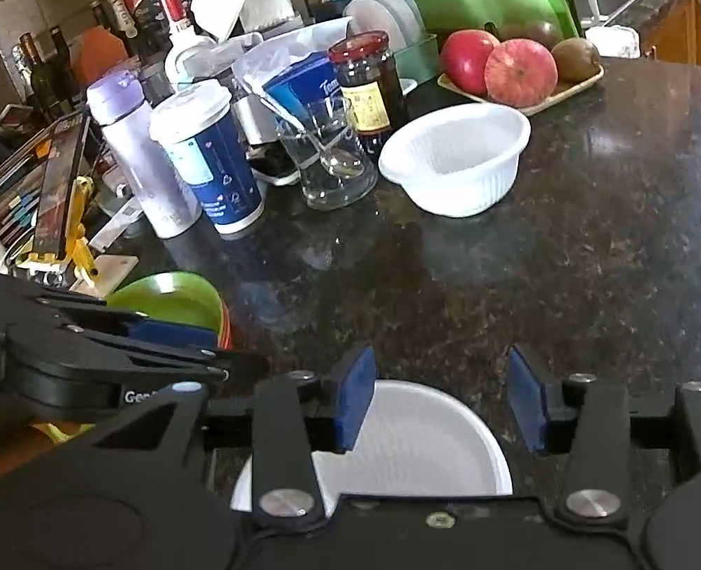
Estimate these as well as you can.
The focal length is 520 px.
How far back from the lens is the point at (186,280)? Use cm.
45.2
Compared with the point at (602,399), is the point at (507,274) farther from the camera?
Yes
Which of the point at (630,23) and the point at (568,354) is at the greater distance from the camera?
point at (630,23)
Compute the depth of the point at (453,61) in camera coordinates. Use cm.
55.9
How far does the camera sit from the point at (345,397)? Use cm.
10.1
